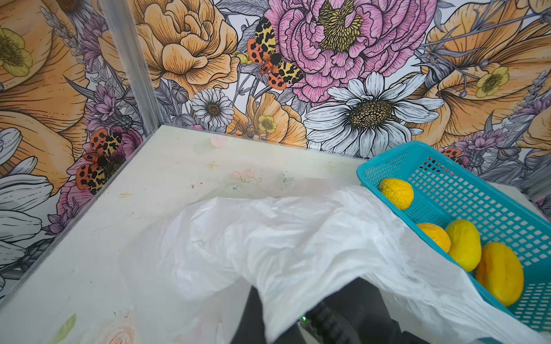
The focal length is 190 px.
How far is it from the surface at (413, 45) over to the teal basket at (477, 208)? Use centimetres. Reply in plain English.
About 36.6 cm.

distance from camera to the teal basket at (477, 208)? Use centimetres. Reply in plain English.
Approximately 43.0 cm.

Tell me how much more distant the surface at (181, 92) is than the surface at (119, 80). Use centimetres. Reply in plain English.
by 8.0 cm

